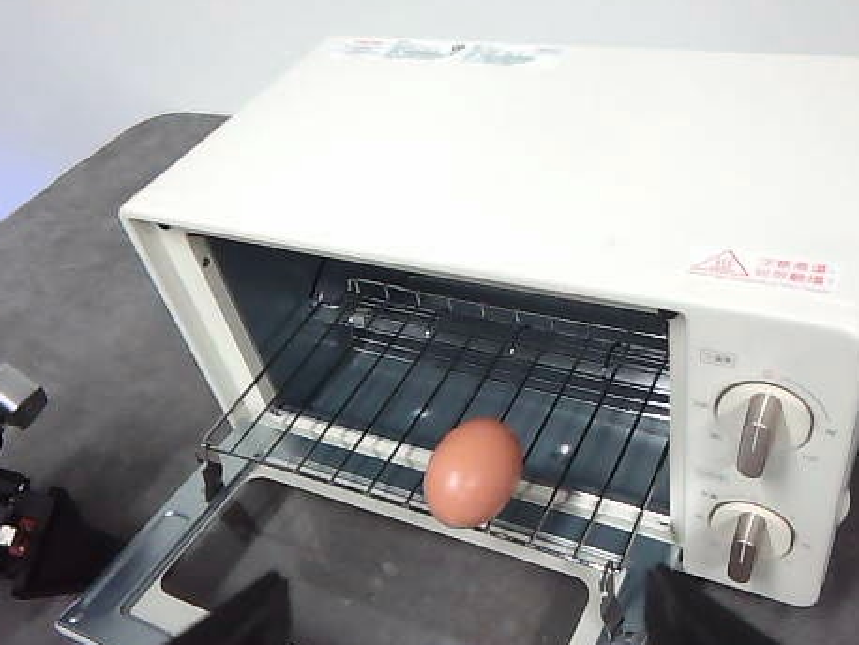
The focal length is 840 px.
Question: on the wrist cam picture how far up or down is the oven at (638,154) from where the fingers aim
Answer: It's 3.4 centimetres up.

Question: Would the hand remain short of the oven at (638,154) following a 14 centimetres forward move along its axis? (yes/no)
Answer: Yes.

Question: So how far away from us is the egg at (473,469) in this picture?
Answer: 40.8 centimetres or so.

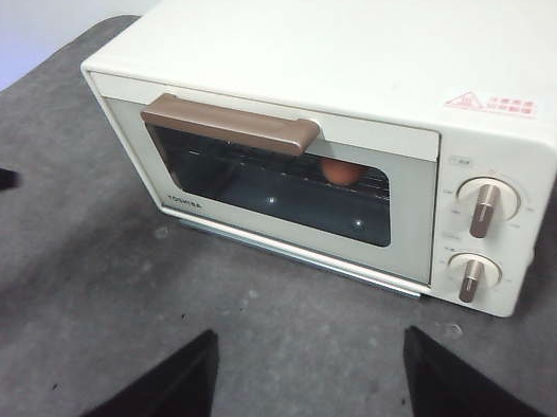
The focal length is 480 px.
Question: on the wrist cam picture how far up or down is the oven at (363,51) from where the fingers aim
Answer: It's 6.7 centimetres up.

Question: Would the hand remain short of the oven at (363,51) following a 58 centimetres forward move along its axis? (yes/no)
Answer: No.

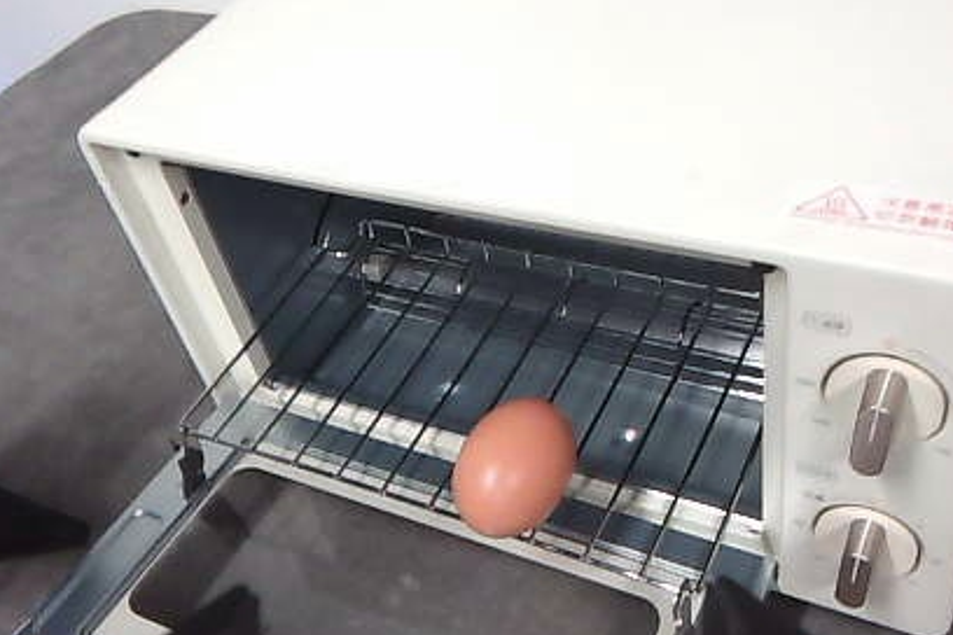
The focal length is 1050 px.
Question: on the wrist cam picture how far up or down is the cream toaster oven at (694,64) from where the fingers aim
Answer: It's 3.4 centimetres up.

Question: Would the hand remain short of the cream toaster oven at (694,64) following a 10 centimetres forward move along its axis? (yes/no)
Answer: Yes.

